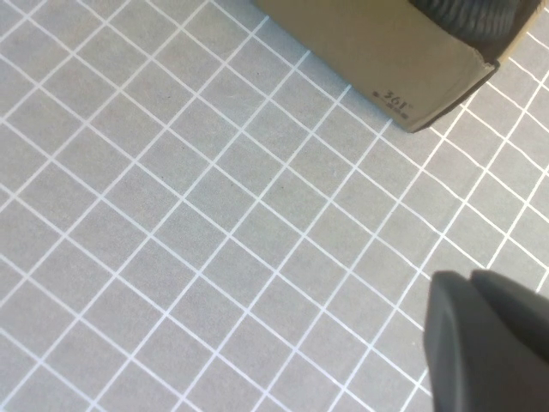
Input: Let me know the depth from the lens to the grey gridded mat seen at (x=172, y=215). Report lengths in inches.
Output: approximately 16.2 in
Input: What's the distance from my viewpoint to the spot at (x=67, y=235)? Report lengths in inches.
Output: approximately 15.4 in
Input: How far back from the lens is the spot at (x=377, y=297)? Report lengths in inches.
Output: approximately 16.9 in
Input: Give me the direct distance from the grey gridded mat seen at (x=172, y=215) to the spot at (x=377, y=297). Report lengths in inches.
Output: approximately 7.1 in
